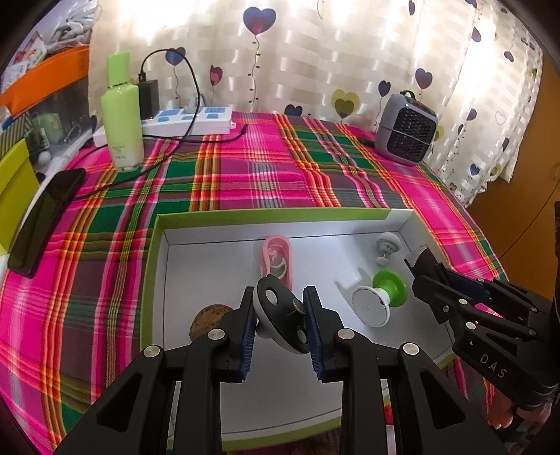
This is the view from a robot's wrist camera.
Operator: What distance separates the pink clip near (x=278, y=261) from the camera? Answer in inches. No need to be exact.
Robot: roughly 6 inches
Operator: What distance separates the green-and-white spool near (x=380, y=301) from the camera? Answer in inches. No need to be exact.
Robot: roughly 5 inches
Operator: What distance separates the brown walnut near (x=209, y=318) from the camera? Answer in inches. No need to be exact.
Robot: roughly 4 inches
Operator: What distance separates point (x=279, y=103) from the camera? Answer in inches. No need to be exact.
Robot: roughly 16 inches
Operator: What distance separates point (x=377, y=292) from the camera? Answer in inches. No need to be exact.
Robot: roughly 5 inches
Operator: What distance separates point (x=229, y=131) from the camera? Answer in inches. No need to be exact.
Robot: roughly 12 inches
